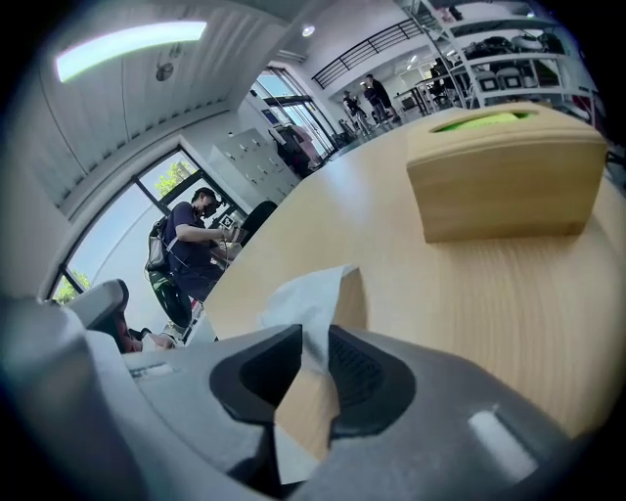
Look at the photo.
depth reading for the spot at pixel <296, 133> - 2.57 m
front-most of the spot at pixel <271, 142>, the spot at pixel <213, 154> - The spot at pixel <213, 154>
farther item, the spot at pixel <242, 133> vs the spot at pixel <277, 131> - The spot at pixel <277, 131>
